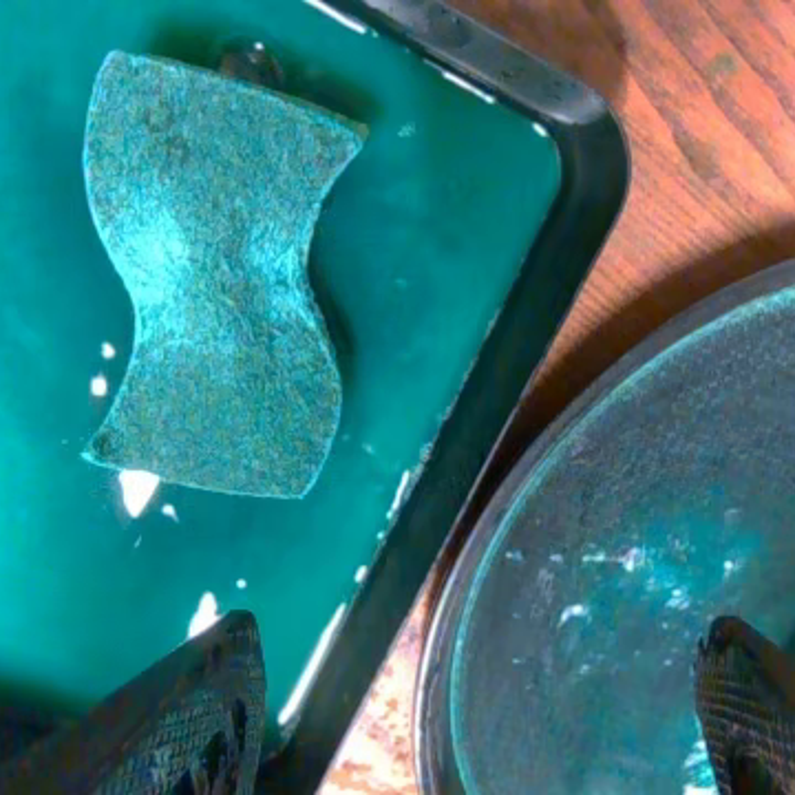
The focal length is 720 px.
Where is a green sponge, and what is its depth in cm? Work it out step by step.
Pixel: (224, 274)
Opposite edges: (195, 485), (228, 76)
Span in the image = √((228 - 195)² + (485 - 76)²) = 410 px
Actual span ≈ 11.3 cm
Depth = focal length × actual span / span in the image = 720 × 11.3 / 410 = 19.8 cm
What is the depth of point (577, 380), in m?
0.26
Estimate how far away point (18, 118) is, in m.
0.20
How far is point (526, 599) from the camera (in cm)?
27.4
